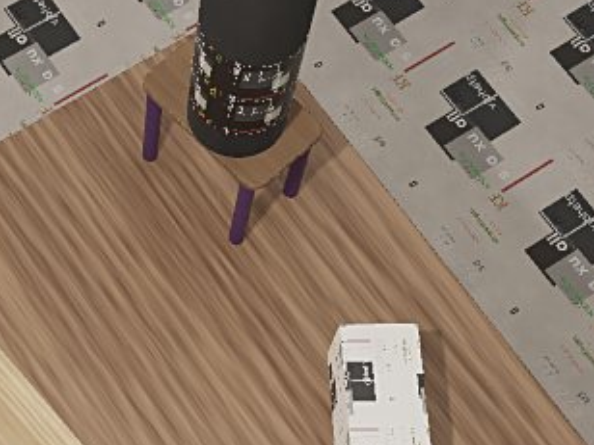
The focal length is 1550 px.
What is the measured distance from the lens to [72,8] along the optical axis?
255.0 centimetres

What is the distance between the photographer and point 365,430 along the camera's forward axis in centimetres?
131.9

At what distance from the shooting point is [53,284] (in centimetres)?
142.0

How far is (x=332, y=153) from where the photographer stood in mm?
1513

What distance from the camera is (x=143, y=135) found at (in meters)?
1.454

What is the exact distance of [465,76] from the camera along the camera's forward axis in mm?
2584

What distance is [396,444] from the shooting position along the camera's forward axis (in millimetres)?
1317
